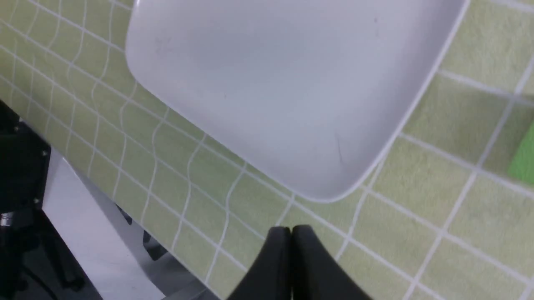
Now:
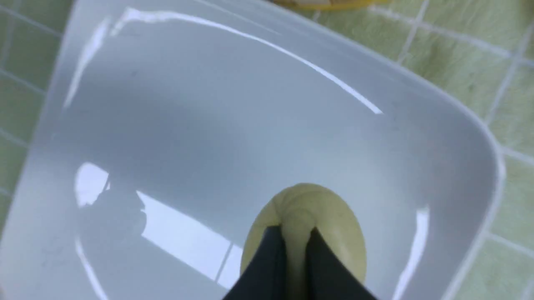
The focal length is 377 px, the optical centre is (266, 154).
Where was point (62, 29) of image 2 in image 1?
out of view
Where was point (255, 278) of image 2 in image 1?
on the gripper
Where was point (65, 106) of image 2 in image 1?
out of view
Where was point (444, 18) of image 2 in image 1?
out of view
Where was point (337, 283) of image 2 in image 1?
on the gripper
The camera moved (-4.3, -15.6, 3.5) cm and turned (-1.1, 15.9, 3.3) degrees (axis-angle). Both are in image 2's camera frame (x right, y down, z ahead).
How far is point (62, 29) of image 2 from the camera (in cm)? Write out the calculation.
Same point in image 1: out of view, so can't triangulate
Estimated depth ≈ 24.8 cm
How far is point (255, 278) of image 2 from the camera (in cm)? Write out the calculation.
Same point in image 1: it moves with the camera, so can't triangulate
Estimated depth ≈ 8.4 cm
